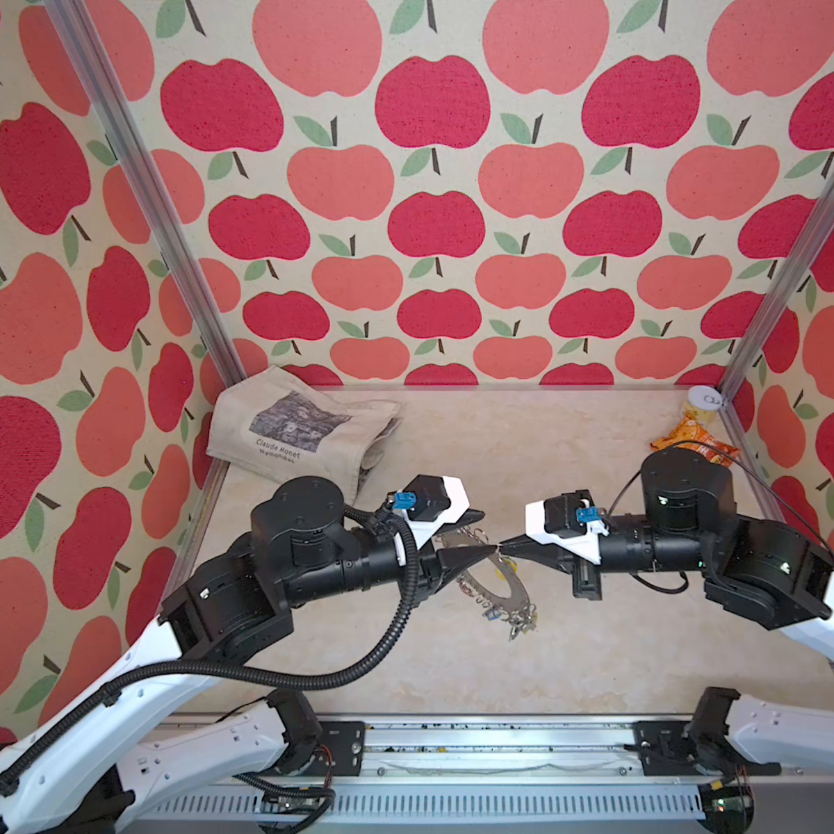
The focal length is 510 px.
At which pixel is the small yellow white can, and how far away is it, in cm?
(702, 399), 113.7 cm
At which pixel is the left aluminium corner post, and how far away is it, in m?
(87, 45), 0.735 m
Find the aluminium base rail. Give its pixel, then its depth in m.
(541, 772), 0.736 m
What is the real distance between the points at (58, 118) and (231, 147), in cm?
23.8
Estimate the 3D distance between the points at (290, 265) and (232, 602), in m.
0.810
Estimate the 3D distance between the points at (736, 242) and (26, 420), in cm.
120.5
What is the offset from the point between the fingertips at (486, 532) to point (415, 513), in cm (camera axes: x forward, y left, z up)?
-11.5, 6.5, 3.7
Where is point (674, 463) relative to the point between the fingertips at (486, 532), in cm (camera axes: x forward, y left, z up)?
-9.1, -15.9, 7.7
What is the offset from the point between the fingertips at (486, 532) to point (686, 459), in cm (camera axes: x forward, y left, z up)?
-9.2, -16.9, 8.1
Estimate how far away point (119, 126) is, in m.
0.812
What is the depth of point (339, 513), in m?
0.402
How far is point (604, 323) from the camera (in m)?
1.149
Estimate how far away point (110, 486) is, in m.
0.815
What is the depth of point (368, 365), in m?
1.234
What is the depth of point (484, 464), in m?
1.098
